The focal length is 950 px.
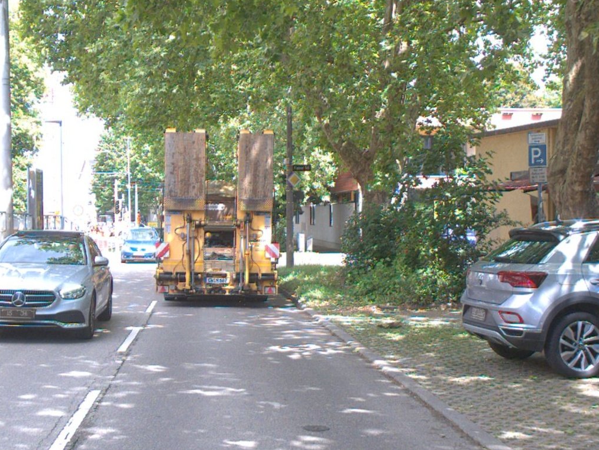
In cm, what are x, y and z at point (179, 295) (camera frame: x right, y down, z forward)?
(-244, 136, 1927)

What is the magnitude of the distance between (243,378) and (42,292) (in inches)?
169

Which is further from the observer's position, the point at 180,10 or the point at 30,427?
the point at 180,10

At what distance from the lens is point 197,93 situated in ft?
88.3

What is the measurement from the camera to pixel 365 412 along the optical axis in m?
8.49

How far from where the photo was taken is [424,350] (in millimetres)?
12647

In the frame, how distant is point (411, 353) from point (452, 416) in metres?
3.97

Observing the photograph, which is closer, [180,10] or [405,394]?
[405,394]

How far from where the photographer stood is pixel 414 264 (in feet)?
66.0

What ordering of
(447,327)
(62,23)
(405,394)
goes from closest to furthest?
(405,394) < (447,327) < (62,23)

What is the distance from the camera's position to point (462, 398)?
926 cm

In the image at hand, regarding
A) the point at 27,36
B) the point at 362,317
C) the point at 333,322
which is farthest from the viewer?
the point at 27,36

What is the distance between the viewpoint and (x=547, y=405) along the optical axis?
28.4ft

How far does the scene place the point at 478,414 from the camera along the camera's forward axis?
843cm

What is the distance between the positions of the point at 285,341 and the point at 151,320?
156 inches

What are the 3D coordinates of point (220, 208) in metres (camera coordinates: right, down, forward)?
(-2.50, -0.51, 30.30)

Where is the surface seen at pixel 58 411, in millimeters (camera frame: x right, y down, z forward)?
(-2094, 1544, 8172)

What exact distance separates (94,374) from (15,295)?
11.4 ft

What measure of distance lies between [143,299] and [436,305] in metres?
7.26

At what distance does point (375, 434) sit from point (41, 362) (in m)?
5.21

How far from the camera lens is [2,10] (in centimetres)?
2253

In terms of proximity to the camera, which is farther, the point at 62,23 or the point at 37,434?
the point at 62,23

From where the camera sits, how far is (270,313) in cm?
1894
